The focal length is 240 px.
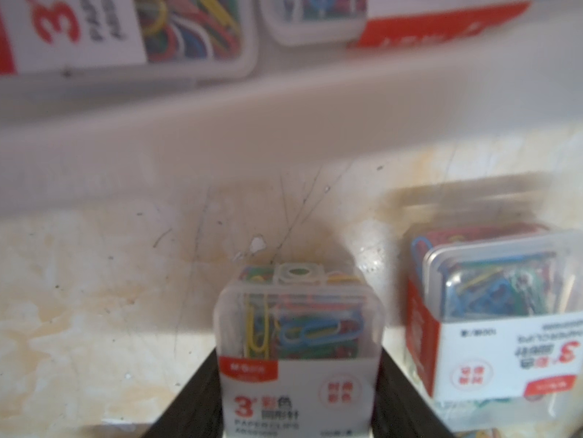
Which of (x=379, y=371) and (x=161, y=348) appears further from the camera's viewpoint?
(x=161, y=348)

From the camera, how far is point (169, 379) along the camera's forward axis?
0.12 m

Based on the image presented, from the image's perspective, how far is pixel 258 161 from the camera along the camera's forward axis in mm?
82

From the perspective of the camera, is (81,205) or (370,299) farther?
(81,205)

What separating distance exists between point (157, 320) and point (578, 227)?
16.7 centimetres

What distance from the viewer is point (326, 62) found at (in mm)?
70

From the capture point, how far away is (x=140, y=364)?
113 millimetres

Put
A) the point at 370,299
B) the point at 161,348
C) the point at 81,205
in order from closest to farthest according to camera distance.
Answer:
the point at 370,299 < the point at 81,205 < the point at 161,348

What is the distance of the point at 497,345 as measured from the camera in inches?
2.99

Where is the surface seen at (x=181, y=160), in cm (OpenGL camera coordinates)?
(-3.7, 1.8, -8.3)

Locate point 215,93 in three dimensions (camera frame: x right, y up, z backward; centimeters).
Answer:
(-2.3, 3.5, -7.4)

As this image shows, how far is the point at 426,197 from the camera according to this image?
8.6 cm

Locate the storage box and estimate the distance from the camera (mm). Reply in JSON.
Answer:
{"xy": [284, 125], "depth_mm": 78}

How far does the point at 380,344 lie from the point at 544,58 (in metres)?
0.09

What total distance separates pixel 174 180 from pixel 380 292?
0.09 metres

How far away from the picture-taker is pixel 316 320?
6.8cm

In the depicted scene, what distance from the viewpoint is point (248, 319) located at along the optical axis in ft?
0.23
